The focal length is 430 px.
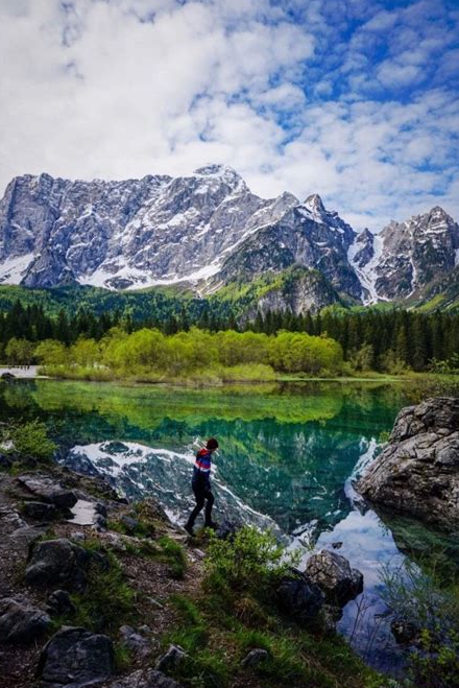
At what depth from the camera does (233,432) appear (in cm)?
4043

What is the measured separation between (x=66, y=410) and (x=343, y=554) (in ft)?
132

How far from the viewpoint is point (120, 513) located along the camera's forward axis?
15.7 meters

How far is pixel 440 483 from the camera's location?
65.3 feet

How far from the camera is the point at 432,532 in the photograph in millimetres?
17755

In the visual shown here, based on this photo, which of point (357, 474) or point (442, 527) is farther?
point (357, 474)

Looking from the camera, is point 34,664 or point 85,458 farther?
point 85,458

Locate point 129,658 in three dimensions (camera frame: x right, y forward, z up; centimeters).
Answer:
(-157, 667, -498)

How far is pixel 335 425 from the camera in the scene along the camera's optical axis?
44.6 metres

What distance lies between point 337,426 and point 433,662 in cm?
3541

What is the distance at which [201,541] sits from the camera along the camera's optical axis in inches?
578

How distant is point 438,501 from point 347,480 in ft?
22.0

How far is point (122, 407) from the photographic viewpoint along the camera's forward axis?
54.7m

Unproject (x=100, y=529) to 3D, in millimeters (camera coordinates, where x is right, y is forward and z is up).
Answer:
(-3719, 12262, -5402)

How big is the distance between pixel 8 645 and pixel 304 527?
14.1 m

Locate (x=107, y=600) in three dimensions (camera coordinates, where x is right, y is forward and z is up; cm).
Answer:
(-230, 803, -489)

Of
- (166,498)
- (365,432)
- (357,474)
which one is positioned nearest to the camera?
(166,498)

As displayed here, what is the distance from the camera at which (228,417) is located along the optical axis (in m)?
49.2

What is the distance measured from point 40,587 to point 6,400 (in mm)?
50927

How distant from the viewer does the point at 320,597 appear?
10.7 m

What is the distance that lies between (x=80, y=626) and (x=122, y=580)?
261 centimetres

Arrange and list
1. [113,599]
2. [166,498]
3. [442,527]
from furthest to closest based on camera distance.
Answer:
[166,498]
[442,527]
[113,599]

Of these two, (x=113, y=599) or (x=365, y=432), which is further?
(x=365, y=432)
